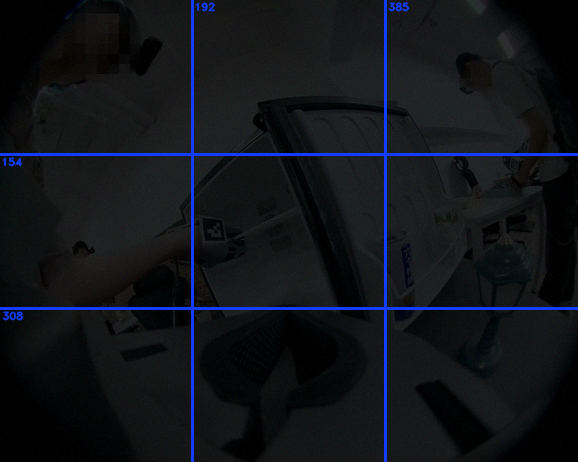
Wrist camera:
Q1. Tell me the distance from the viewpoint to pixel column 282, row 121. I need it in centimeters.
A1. 16.3 cm from the camera.

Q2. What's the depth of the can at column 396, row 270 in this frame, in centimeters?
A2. I'd estimate 14.3 cm.

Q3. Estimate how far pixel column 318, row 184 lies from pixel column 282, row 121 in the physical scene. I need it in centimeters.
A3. Best guess: 10.8 cm.

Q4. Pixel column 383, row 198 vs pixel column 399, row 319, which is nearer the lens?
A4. That's pixel column 399, row 319.

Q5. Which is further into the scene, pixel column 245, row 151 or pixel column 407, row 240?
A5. Pixel column 245, row 151 is further away.

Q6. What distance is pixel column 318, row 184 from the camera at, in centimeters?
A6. Depth: 16.9 cm.

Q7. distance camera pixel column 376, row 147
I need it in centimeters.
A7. I'd say 20.2 cm.

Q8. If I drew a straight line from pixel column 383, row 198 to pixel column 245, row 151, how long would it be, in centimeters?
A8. It comes to 27.6 cm.

